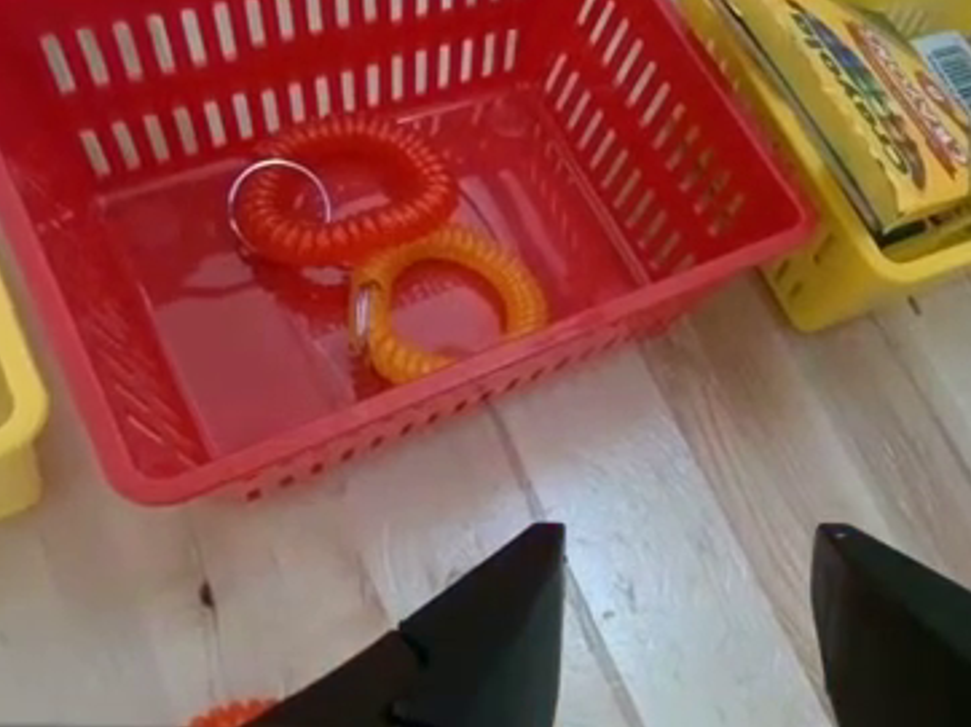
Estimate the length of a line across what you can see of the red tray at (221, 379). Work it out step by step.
Physical span ≈ 15.2 cm
Edges: (25, 273), (668, 3)
Span in pixels = √((668 - 25)² + (273 - 3)²) = 697 px
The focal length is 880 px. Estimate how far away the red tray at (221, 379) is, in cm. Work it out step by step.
Depth = focal length · physical span / span in pixels = 880 · 15.2 / 697 = 19.2 cm
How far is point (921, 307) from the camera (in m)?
0.27
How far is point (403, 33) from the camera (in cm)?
22.5
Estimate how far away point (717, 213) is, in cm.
21.9
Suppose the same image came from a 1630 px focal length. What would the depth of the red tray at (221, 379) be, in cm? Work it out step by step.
Depth = focal length · physical span / span in pixels = 1630 · 15.2 / 697 = 35.5 cm
